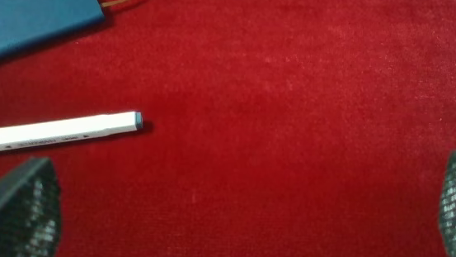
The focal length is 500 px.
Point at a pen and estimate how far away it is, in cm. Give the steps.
Position in the image: (8, 138)
Opposite edges: (53, 121), (55, 142)
Size in pixels = √((55 - 53)² + (142 - 121)²) = 21 px
Actual size ≈ 1.7 cm
Depth = focal length · actual size / size in pixels = 500 · 1.7 / 21 = 40.5 cm
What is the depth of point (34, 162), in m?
0.113
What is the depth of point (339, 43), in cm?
47.8
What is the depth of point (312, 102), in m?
0.434
